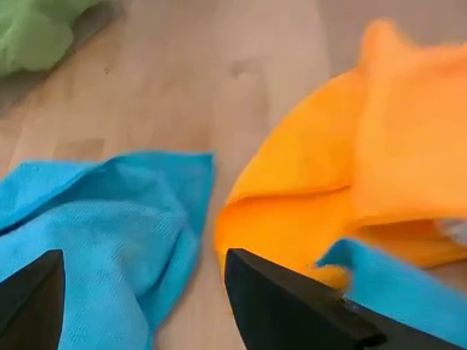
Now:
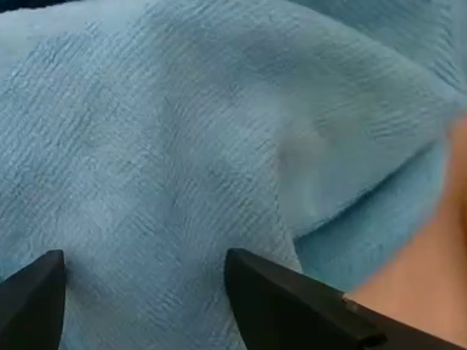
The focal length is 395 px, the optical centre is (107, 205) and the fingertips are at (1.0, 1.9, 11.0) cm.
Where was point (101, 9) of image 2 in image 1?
[28, 228]
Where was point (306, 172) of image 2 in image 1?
[136, 261]
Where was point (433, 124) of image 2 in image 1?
[171, 226]
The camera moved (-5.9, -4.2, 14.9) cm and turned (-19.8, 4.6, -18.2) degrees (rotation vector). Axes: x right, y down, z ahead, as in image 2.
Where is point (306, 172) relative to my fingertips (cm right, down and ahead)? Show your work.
Match in image 1: (136, 261)
Lens distortion: small
With the camera's turn undone = (136, 261) rotated by (19.8, -4.6, 18.2) degrees = (107, 127)
Disparity in x = 107 - 306 = -199 px
Pixels from centre = 107 - 107 = 0 px
Depth = (focal length * move right - pixels from centre * move ahead) / disparity = (395 * (-5.9) - 0 * 14.9) / (-199) = (-2330.5 - 0) / (-199) = -2330.5 / (-199) = 11.7 cm
Right of the camera = (x - centre x) * depth / focal length = (306 - 107) * 11.7 / 395 = 5.9 cm
Down from the camera = (y - centre y) * depth / focal length = (172 - 205) * 11.7 / 395 = -1.0 cm
Offset = (right, down, depth) - fingertips = (5.9, -1.0, 11.7) - (1.0, 1.9, 11.0) = (4.9, -2.9, 0.7) cm
Between the fingers? no
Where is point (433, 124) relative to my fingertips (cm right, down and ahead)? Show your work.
Match in image 1: (171, 226)
Lens distortion: small
With the camera's turn undone = (171, 226) rotated by (19.8, -4.6, 18.2) degrees = (153, 104)
Disparity in x = 153 - 433 = -280 px
Pixels from centre = 153 - 107 = 46 px
Depth = (focal length * move right - pixels from centre * move ahead) / disparity = (395 * (-5.9) - 46 * 14.9) / (-280) = (-2330.5 - 685.4) / (-280) = -3015.9 / (-280) = 10.8 cm
Right of the camera: about 9.1 cm
Down from the camera: about -2.3 cm
Offset = (right, down, depth) - fingertips = (9.1, -2.3, 10.8) - (1.0, 1.9, 11.0) = (8.1, -4.2, -0.2) cm
Between the fingers? no
